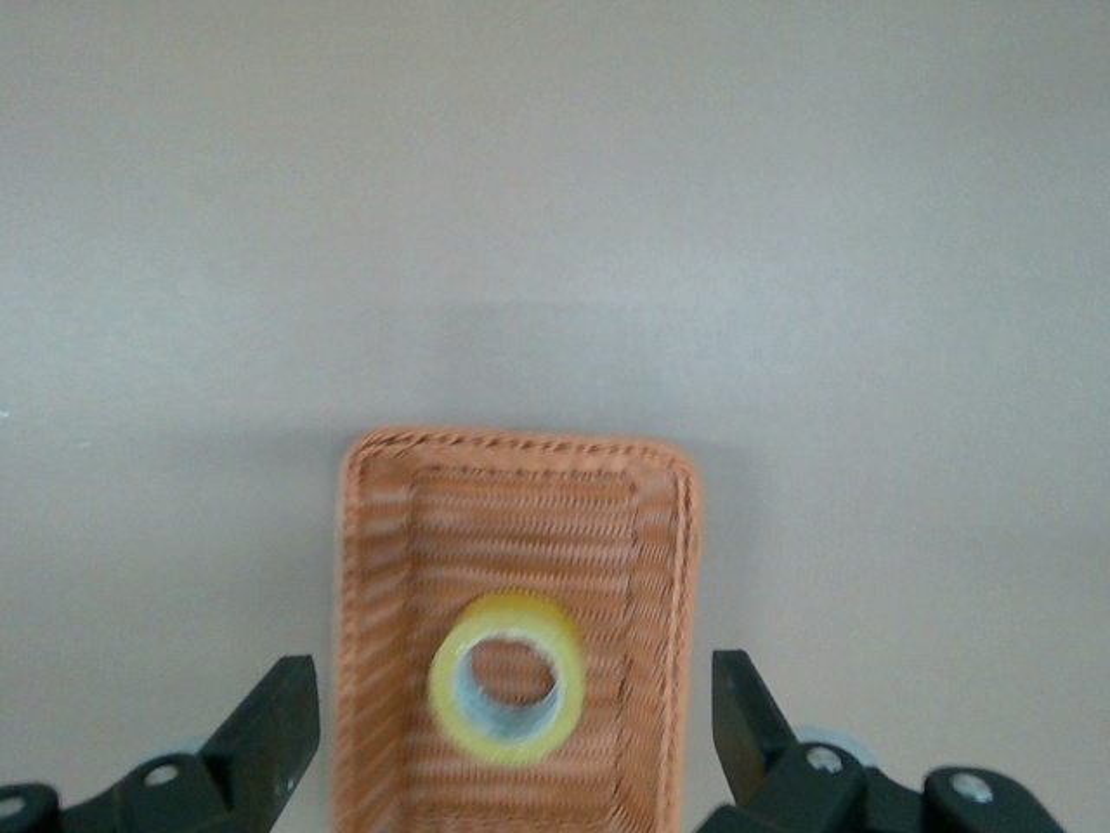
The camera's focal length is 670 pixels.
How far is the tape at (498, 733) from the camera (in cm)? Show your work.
Real size ≈ 12.5 cm
Edge pixels: (506, 592), (506, 766)
Size in pixels = 766 − 592 = 174 px
Distance from the camera = focal length × real size ÷ size in pixels = 670 × 12.5 ÷ 174 = 48.1 cm
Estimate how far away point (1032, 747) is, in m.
0.505
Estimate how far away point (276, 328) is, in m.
0.511
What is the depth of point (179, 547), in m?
0.527
